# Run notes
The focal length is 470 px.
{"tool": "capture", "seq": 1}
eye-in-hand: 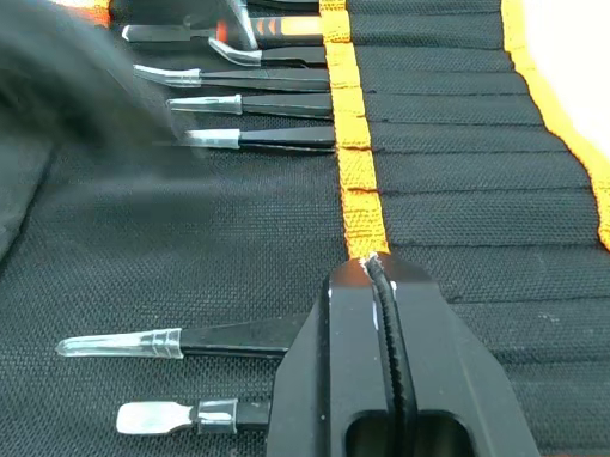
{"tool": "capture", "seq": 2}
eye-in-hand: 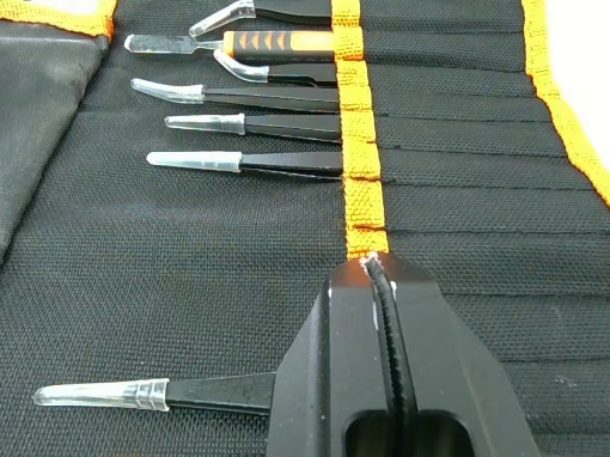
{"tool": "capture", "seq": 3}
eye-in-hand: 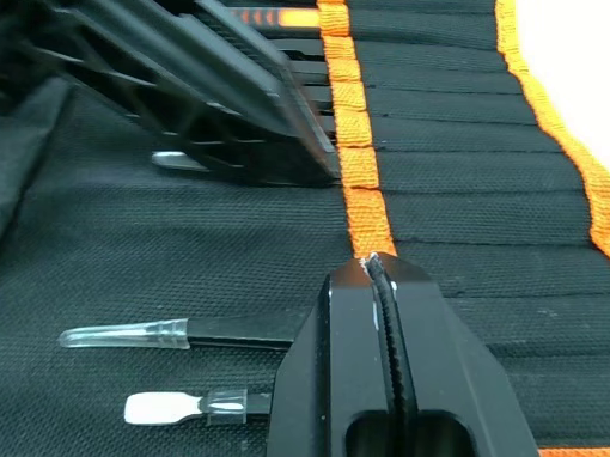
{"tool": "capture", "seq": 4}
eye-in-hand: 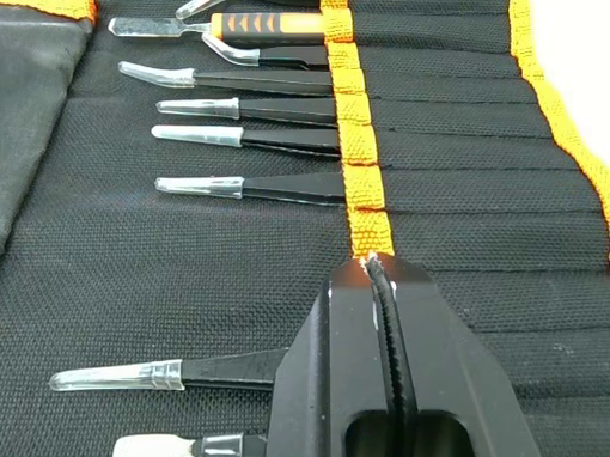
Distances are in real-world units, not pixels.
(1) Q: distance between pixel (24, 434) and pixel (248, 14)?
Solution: 14.2 centimeters
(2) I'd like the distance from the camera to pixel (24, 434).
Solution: 9.0 centimeters
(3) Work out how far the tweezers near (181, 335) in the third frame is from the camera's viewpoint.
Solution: 9.9 centimeters
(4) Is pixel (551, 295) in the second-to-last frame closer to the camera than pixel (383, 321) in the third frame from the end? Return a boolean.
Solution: false
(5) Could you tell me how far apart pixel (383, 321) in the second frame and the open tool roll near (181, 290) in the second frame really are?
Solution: 5.5 centimeters
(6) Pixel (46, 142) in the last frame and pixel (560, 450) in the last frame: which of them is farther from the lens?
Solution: pixel (46, 142) in the last frame
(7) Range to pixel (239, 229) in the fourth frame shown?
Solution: 11.8 centimeters
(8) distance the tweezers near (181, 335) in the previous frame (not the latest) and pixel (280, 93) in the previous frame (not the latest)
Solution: 6.0 centimeters
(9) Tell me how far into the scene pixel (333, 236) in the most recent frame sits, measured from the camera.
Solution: 11.8 centimeters
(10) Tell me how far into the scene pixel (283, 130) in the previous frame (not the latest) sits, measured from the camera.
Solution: 11.4 centimeters
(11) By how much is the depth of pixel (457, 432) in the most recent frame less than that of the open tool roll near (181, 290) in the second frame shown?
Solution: 5.4 centimeters
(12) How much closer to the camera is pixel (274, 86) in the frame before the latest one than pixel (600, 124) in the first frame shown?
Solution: 2.9 centimeters
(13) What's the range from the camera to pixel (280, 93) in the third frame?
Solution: 11.4 centimeters
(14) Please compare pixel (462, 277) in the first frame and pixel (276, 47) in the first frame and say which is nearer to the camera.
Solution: pixel (462, 277) in the first frame
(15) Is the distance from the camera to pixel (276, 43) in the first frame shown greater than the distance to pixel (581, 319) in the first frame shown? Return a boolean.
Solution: true
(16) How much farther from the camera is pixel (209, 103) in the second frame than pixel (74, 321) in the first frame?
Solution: 4.5 centimeters
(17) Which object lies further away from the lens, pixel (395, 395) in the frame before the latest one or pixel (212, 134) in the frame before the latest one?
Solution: pixel (212, 134) in the frame before the latest one
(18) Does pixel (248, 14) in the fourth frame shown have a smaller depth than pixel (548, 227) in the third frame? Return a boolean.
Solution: false
